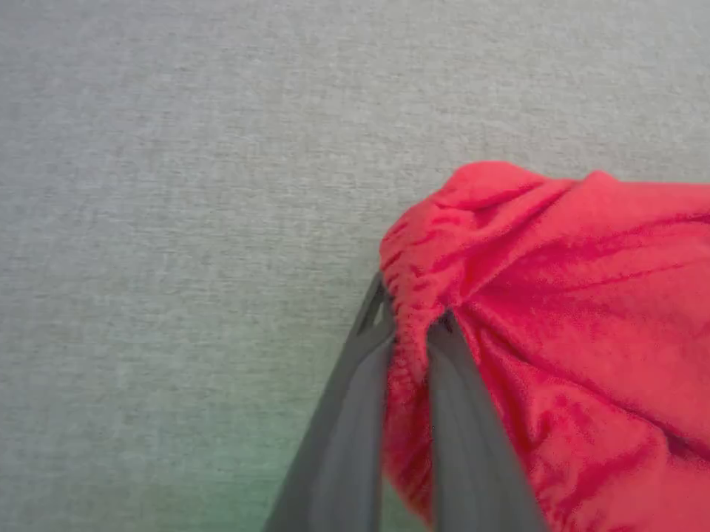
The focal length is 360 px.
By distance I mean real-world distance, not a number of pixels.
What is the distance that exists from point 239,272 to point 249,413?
1.76 inches

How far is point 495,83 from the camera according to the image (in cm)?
15.4

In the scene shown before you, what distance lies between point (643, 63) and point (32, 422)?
0.284m

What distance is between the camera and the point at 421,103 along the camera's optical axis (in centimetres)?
14.9

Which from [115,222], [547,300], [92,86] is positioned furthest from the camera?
[92,86]

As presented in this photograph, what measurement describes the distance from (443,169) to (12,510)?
0.174m

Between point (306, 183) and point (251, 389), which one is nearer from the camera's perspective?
point (251, 389)

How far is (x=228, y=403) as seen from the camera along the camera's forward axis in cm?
11.4

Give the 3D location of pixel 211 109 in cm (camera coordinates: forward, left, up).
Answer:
(14.8, 5.7, 6.2)

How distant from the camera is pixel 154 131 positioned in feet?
0.476

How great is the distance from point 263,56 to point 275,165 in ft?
0.186

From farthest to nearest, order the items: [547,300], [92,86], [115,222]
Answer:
[92,86] → [115,222] → [547,300]

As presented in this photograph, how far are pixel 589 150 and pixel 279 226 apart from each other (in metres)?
0.130

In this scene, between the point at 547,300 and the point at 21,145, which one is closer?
the point at 547,300

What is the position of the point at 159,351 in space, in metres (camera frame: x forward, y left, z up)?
(0.118, 0.059, -0.026)

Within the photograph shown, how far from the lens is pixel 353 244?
129 mm

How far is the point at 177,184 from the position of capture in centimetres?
13.7

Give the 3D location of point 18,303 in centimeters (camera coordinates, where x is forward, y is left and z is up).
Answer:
(12.6, 10.9, -1.2)

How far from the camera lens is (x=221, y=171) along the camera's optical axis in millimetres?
139

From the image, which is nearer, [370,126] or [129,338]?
[129,338]

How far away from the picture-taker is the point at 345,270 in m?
0.126

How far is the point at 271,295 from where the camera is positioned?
0.408 feet

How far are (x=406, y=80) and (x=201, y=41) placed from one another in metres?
0.091
